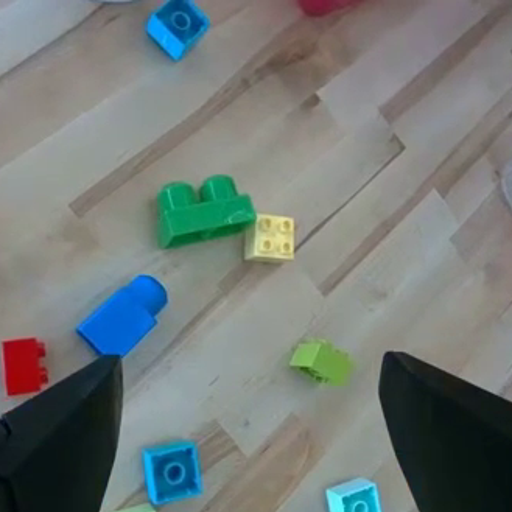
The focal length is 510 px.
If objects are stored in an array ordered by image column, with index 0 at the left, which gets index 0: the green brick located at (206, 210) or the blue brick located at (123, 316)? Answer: the blue brick
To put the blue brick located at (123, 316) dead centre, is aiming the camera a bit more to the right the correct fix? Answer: no
